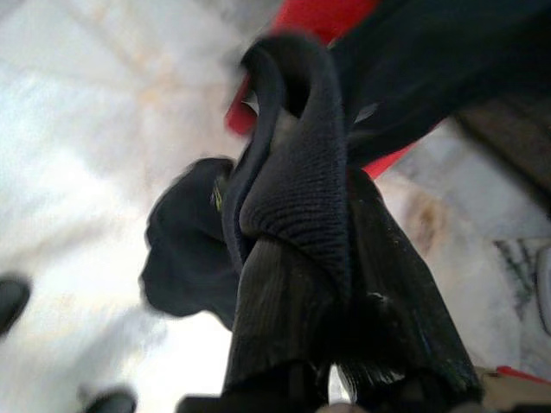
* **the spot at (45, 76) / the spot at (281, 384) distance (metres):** 0.850
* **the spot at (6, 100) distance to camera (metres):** 0.685
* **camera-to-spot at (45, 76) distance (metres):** 0.715
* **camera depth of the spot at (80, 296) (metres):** 0.626
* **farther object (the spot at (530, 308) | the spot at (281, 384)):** spot at (530, 308)
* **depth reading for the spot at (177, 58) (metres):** 0.797
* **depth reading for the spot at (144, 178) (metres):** 0.706
